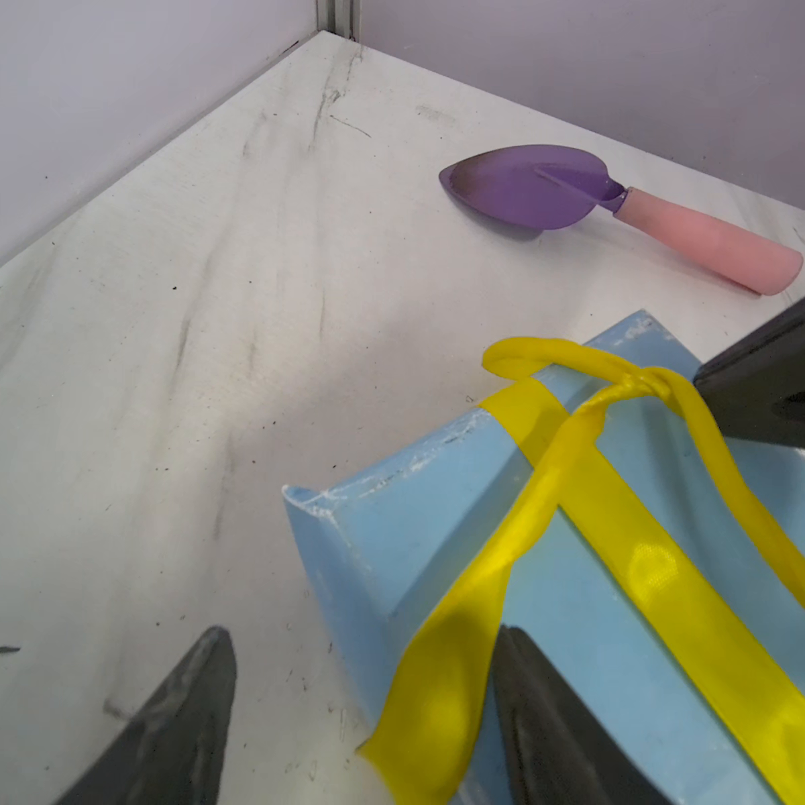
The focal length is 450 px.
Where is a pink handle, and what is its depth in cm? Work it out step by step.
Pixel: (724, 247)
Edges: (624, 202), (793, 279)
Apparent span = √((793 − 624)² + (279 − 202)²) = 186 px
True span ≈ 10.1 cm
Distance from the camera = focal length × true span / apparent span = 450 × 10.1 / 186 = 24.4 cm
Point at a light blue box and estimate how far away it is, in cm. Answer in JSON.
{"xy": [389, 534], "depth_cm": 11.0}
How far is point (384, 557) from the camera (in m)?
0.108
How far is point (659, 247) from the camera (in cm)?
28.8
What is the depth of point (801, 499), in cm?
12.0
